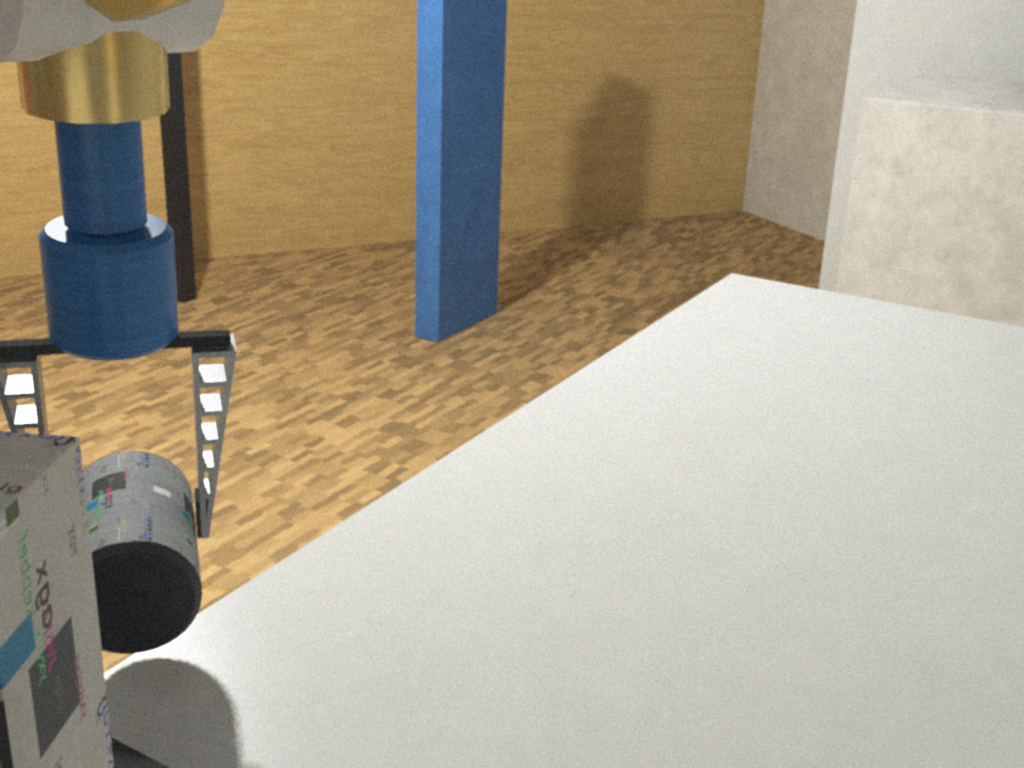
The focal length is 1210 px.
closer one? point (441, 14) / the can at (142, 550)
can at (142, 550)
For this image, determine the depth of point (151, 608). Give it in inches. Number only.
26.1
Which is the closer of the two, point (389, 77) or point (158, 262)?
point (158, 262)
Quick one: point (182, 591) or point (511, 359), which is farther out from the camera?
point (511, 359)
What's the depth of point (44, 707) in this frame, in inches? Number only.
12.5
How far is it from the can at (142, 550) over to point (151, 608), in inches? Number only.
1.5
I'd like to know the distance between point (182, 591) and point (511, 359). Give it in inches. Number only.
93.9
